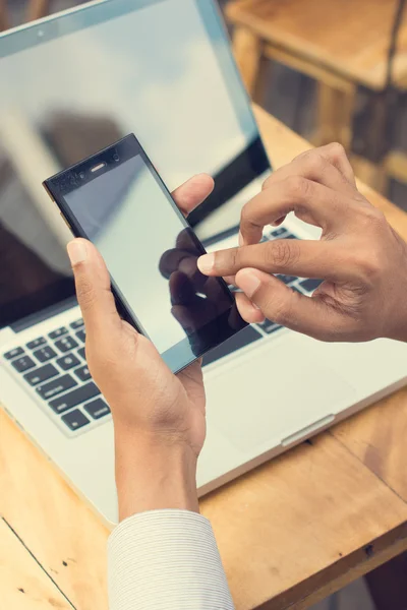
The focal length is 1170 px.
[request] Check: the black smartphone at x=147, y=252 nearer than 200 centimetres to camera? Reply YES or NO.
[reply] YES
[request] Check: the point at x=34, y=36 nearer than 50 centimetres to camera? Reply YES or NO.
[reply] NO
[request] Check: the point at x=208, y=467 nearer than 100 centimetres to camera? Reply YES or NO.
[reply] YES
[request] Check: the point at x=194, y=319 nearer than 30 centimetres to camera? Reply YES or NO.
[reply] NO
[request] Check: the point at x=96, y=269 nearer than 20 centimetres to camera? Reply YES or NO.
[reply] NO
